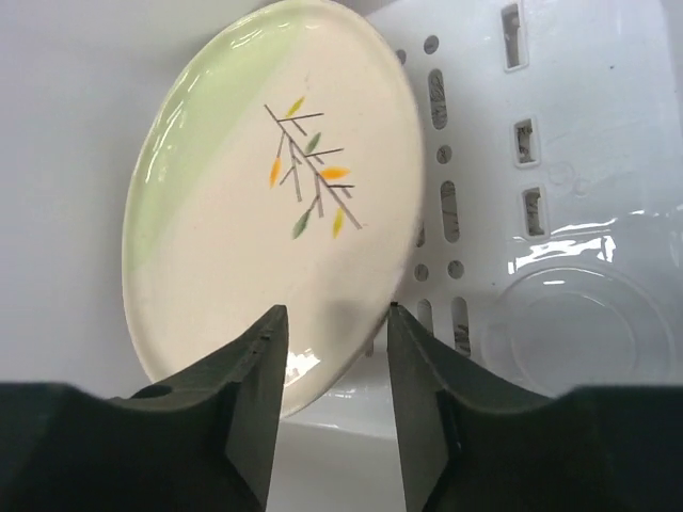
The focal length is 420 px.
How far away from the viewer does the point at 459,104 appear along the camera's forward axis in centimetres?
20.2

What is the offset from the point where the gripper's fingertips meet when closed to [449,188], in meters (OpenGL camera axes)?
(0.054, 0.054, -0.055)

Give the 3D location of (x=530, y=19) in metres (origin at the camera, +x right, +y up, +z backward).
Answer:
(0.083, 0.106, -0.182)

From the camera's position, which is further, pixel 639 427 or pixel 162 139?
pixel 162 139

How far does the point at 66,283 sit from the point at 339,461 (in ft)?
0.65

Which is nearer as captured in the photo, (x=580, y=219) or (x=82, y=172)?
(x=580, y=219)

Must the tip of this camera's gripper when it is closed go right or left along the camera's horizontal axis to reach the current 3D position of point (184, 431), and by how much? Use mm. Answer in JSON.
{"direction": "left", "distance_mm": 18}

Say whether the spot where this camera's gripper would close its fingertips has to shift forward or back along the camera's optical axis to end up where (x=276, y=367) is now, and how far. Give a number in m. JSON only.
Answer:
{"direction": "back", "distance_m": 0.033}

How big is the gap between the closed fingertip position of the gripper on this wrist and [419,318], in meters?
0.08

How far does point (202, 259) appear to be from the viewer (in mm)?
230

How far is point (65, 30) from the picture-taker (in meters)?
0.22

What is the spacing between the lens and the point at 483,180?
0.20 metres

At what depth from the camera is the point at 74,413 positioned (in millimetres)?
35

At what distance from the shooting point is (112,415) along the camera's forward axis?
0.134 ft

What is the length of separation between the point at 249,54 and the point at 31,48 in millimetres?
122

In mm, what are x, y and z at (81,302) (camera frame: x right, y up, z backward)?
(-164, -26, -262)

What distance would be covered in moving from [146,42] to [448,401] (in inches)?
9.92

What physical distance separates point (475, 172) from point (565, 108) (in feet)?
0.15

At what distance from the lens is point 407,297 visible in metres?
0.22

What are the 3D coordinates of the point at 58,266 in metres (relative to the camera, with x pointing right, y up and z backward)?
(-0.173, -0.003, -0.253)

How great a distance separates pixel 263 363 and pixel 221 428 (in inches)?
1.28

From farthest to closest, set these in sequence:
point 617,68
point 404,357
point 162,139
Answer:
point 162,139
point 617,68
point 404,357

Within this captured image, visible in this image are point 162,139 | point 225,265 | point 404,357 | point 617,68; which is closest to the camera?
point 404,357

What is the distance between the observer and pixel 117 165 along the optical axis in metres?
0.28

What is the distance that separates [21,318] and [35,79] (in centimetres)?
13.8

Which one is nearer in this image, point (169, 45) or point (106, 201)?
point (169, 45)

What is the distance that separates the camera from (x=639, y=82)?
16.0cm
